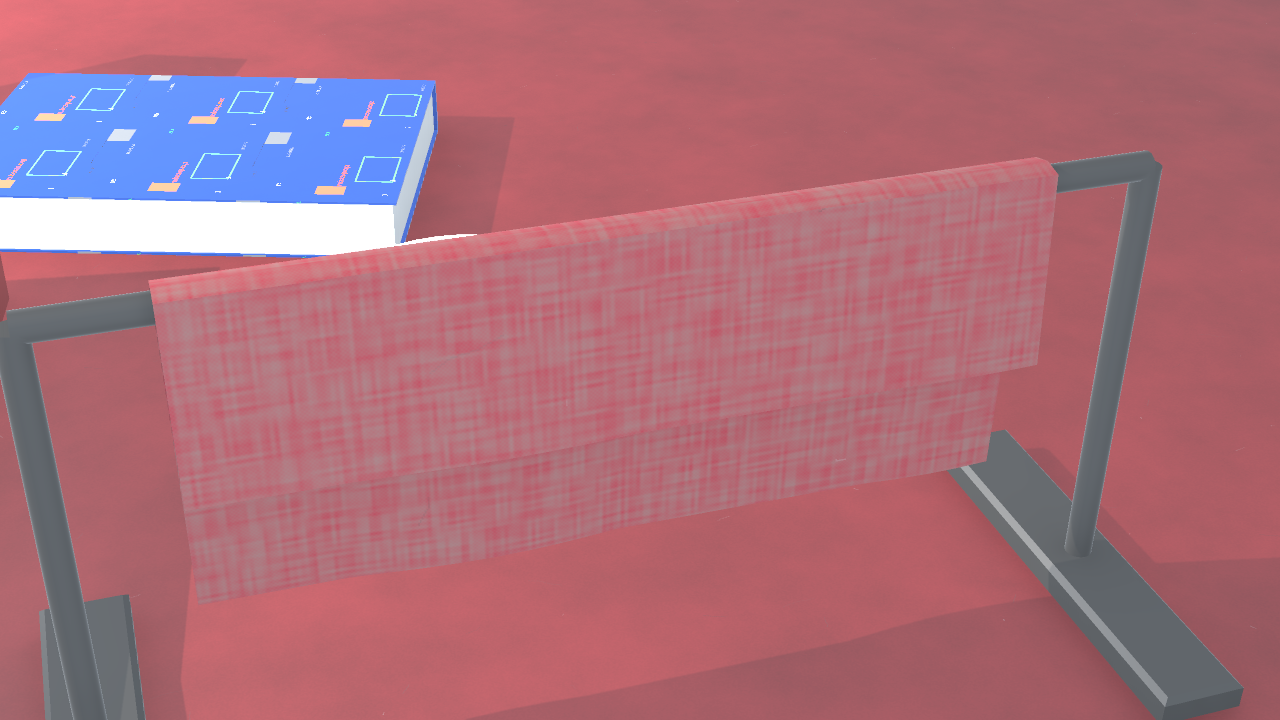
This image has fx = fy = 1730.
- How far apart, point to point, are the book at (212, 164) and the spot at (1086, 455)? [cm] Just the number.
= 46.5
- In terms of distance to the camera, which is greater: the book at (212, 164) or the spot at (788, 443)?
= book at (212, 164)
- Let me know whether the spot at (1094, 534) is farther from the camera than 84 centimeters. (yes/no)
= No
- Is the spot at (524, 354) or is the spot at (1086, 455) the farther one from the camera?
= spot at (1086, 455)
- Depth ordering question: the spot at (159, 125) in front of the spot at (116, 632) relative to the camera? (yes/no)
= No
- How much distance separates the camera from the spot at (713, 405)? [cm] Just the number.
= 52.8
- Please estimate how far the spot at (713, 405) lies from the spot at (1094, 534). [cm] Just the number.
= 18.7
